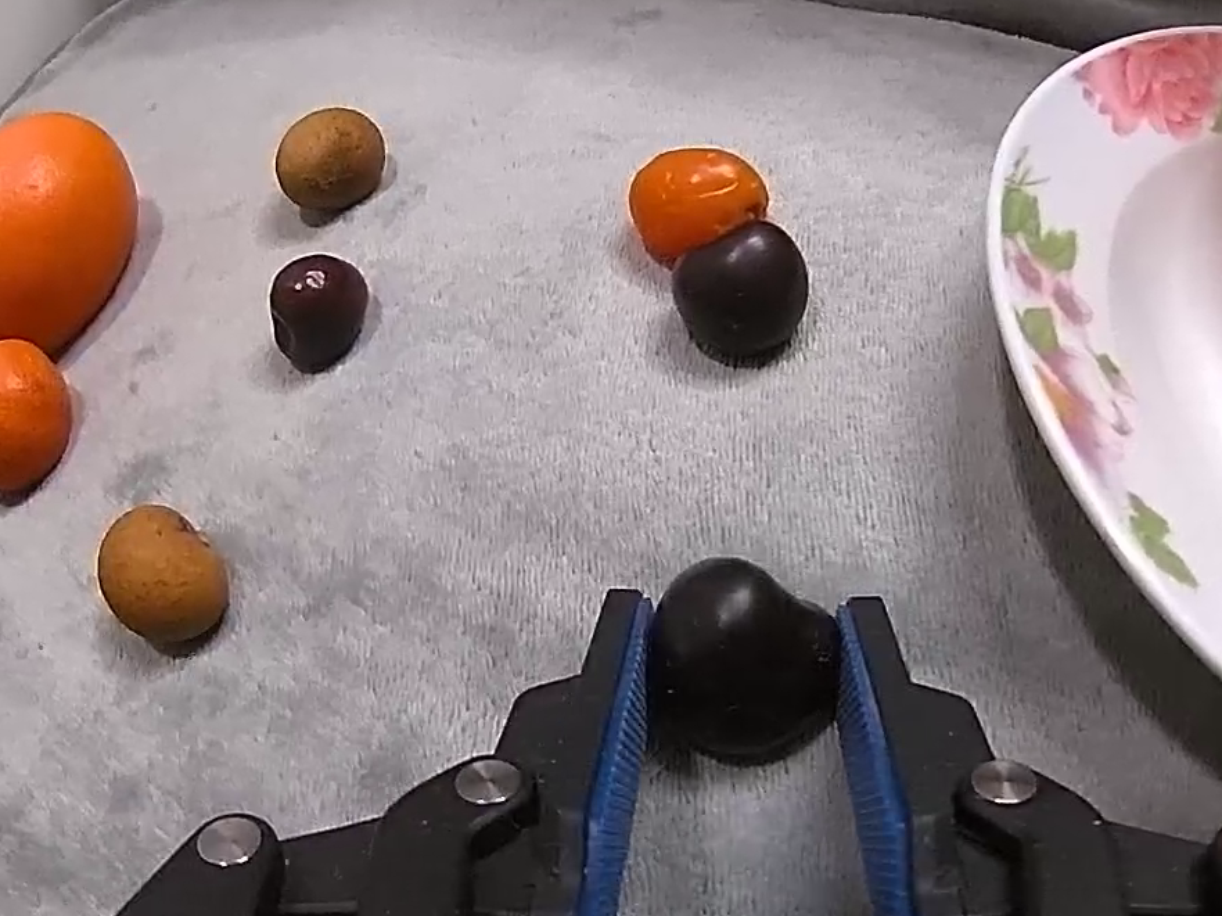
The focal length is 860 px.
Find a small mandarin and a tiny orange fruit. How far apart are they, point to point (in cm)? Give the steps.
Small mandarin: at (9, 413), depth ≈ 14.9 cm
Tiny orange fruit: at (697, 198), depth ≈ 16.2 cm
Offset in the image plane ≈ 17.1 cm
Depth offset = 16.2 − 14.9 = 1.3 cm
Total distance = √(offset in the image plane² + depth offset²) = √(17.1² + 1.3²) = 17.1 cm
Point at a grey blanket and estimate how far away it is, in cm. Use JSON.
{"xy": [480, 500], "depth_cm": 14.7}
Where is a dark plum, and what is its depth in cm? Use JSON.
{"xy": [743, 676], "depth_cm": 10.7}
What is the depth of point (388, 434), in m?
0.158
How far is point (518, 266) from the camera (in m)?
0.180
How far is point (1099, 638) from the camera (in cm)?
12.0
